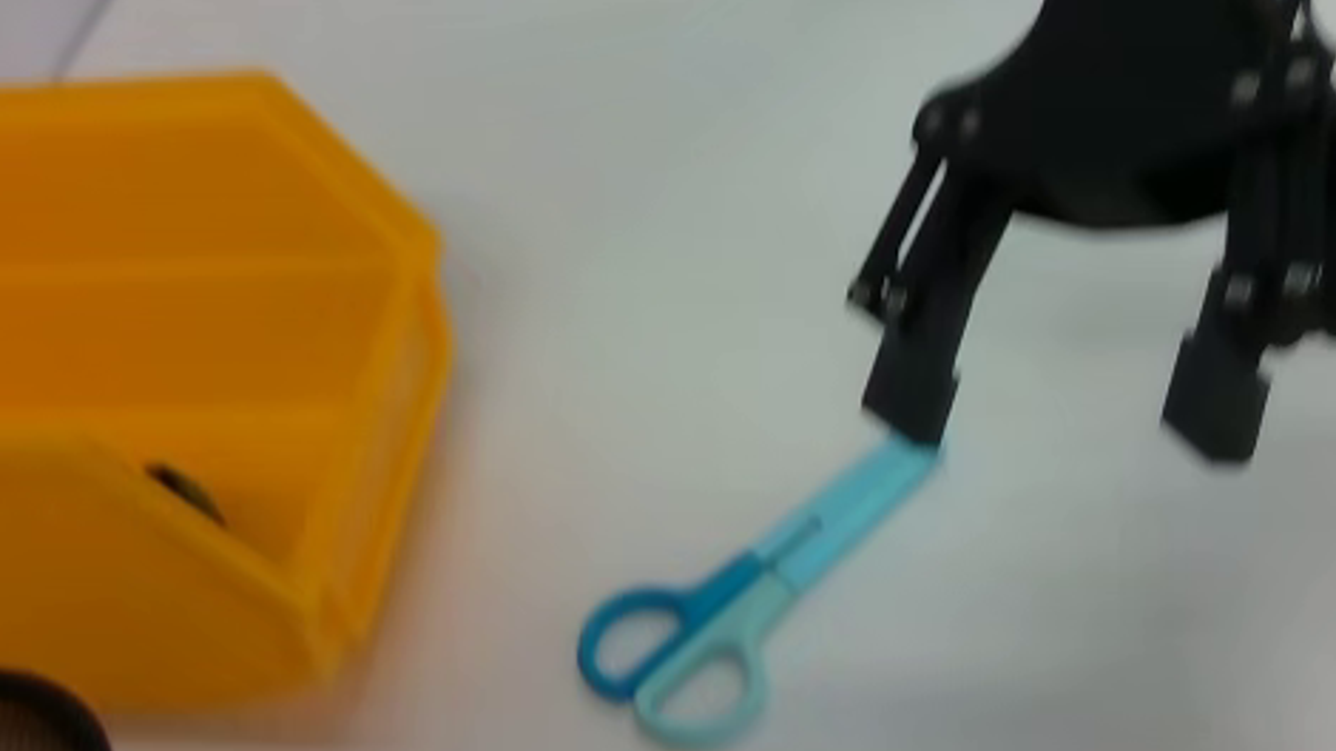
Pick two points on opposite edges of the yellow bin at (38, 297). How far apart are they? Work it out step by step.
Actual size ≈ 16.4 cm
Opposite edges: (103, 86), (103, 706)
Size in the image = 706 - 86 = 620 px
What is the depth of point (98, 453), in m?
0.371
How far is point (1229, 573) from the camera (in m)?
0.437
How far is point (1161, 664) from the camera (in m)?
0.420
